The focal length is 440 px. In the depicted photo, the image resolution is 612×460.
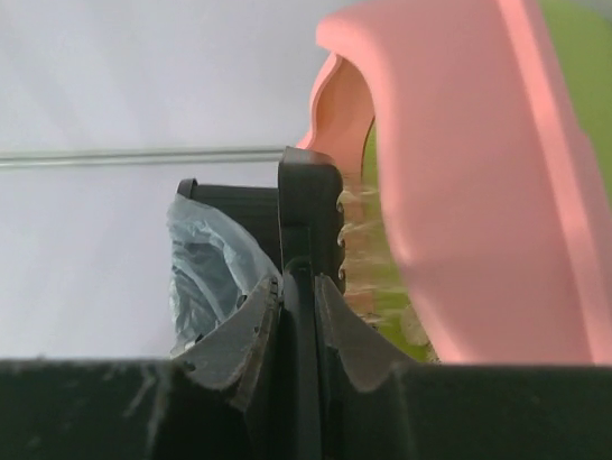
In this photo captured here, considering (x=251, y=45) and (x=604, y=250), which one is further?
(x=251, y=45)

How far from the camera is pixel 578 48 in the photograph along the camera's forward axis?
197 mm

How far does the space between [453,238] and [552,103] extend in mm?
65

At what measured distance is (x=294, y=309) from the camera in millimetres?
126

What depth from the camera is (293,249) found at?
0.527ft

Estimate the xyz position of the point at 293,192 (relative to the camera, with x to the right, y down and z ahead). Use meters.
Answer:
(-0.005, -0.015, 0.175)

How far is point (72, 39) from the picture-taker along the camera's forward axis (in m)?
0.642

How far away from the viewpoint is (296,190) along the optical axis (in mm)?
175

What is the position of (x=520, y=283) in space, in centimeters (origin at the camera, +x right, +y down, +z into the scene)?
(8.0, 2.0, 16.3)

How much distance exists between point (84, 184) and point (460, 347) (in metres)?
0.980

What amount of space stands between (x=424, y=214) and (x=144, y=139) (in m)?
0.877

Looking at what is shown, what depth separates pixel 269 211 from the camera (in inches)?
19.13

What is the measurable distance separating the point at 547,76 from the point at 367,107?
0.688 ft

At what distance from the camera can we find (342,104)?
1.153 feet

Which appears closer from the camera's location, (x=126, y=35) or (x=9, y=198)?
(x=126, y=35)

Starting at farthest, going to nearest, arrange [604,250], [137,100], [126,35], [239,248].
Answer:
1. [137,100]
2. [126,35]
3. [239,248]
4. [604,250]

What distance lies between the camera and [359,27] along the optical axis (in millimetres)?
205

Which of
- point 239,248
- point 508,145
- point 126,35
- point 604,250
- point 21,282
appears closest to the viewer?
point 604,250

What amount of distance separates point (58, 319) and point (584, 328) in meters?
0.953

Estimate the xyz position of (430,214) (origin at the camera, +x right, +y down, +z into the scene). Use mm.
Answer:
(49, -6, 170)

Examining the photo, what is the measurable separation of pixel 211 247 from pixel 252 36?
381 millimetres

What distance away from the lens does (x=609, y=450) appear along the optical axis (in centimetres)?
3.0

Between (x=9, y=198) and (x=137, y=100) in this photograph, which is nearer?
(x=137, y=100)
